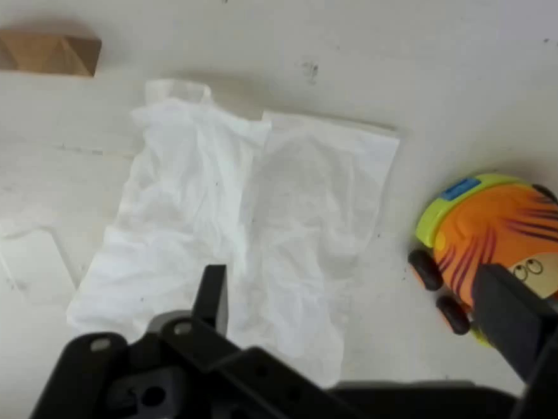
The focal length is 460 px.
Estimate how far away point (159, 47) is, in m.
0.269
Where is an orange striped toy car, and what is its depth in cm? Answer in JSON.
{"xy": [497, 223], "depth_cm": 26.6}
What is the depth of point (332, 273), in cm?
32.3
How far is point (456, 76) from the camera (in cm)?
28.6
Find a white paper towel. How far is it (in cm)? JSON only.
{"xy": [239, 229], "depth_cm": 30.9}
